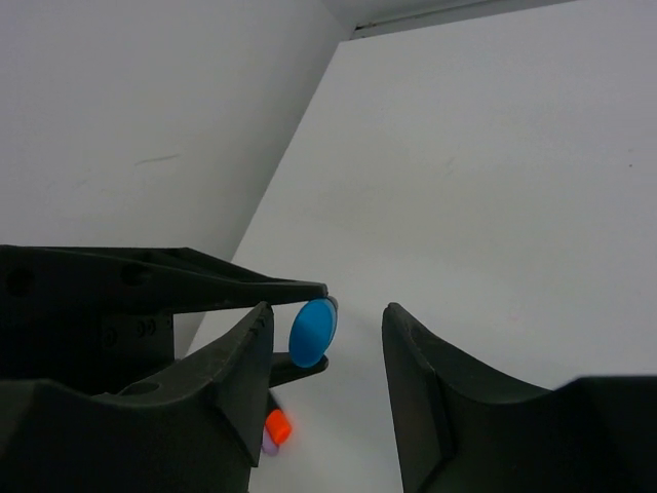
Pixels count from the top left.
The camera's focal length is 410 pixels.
> Please report the left/right offset of the blue highlighter from the gripper.
Left: 6 millimeters
> please estimate depth for the blue highlighter
153 millimeters
